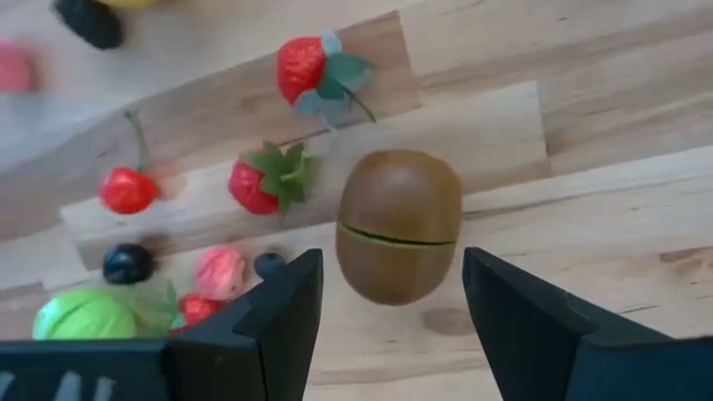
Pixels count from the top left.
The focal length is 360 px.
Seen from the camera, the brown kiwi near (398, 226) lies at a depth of 0.135 m.
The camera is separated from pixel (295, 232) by 0.194 m.
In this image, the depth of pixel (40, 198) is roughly 0.223 m.
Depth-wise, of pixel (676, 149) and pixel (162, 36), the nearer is pixel (676, 149).
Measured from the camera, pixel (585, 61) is 0.154 m away.
